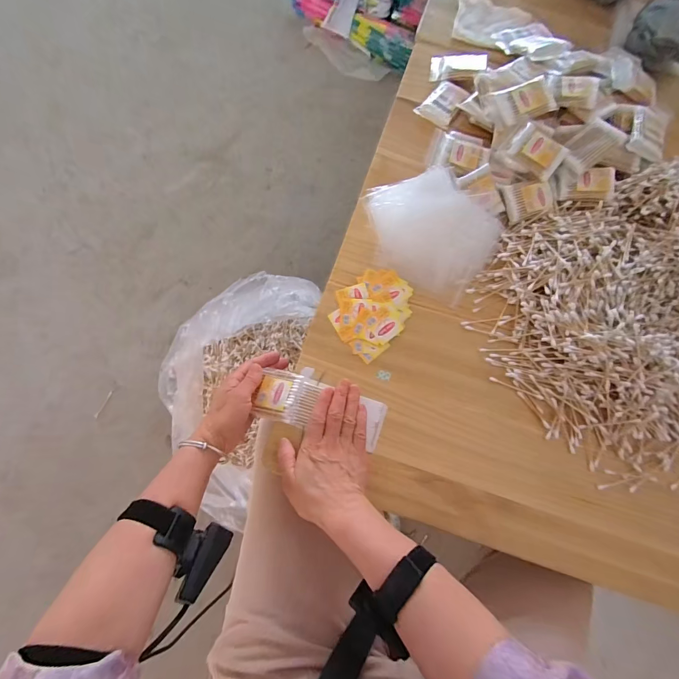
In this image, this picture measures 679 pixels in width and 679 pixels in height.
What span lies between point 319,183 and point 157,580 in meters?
1.102

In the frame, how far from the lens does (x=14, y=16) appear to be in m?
1.314

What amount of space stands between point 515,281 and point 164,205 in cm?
110.5

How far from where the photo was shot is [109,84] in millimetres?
1278

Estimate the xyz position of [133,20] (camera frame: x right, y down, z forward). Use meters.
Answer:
(-0.819, -1.267, 1.379)

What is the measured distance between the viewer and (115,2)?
1389 mm

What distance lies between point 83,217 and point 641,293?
4.767 ft

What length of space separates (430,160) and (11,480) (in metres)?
1.359

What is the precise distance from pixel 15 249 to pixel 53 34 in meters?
0.862

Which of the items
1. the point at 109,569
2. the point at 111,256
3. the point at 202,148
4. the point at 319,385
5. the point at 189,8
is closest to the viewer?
the point at 109,569

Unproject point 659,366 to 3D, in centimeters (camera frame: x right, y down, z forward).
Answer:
(40.2, 3.3, 43.6)

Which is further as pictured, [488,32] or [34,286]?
[34,286]

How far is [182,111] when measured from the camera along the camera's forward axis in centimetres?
124.2

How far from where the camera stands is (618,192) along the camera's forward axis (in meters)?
0.501

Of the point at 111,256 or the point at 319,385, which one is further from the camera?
the point at 111,256

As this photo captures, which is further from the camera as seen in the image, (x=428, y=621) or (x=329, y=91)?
(x=329, y=91)

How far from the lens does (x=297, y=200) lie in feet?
3.678

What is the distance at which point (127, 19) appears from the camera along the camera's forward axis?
4.520ft

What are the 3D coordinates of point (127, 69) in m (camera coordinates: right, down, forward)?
(-0.793, -1.012, 1.302)

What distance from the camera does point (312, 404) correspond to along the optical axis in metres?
0.437

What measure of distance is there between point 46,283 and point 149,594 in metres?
1.209

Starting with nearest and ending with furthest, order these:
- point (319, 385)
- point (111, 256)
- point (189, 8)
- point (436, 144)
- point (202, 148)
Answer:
point (319, 385) → point (436, 144) → point (111, 256) → point (202, 148) → point (189, 8)

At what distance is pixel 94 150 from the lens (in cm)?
119.8
